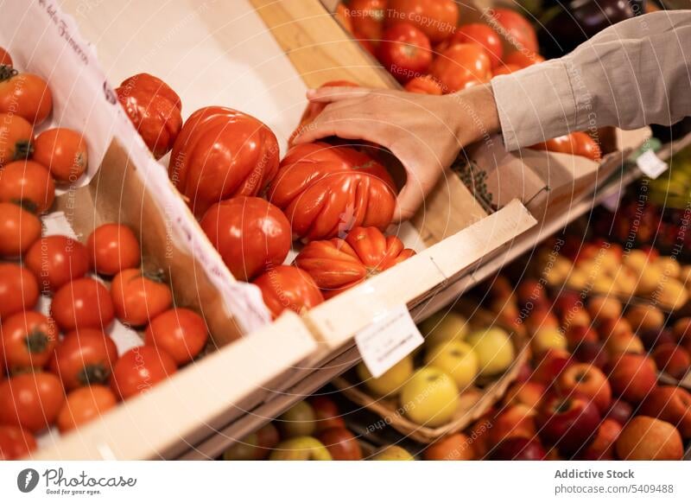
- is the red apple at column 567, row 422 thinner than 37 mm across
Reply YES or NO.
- NO
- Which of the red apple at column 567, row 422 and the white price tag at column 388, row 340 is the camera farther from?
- the red apple
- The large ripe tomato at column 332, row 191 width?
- ~130 mm
